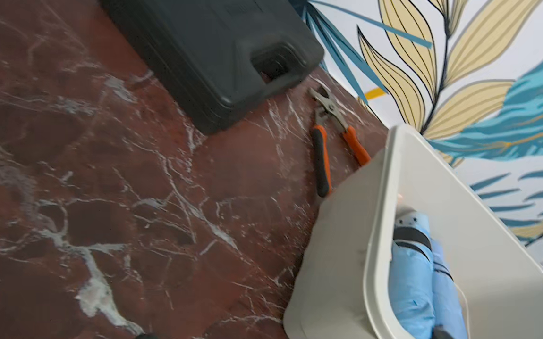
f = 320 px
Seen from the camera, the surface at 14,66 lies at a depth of 28.0 centimeters.
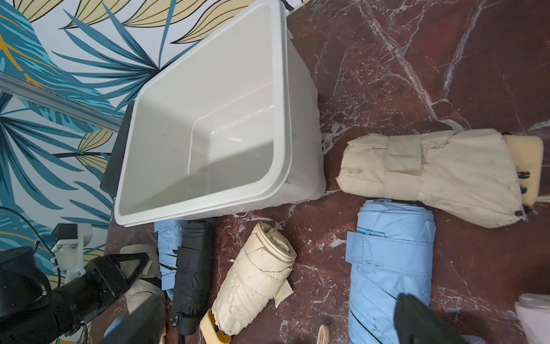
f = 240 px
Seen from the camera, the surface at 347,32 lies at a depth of 37.2 centimeters.
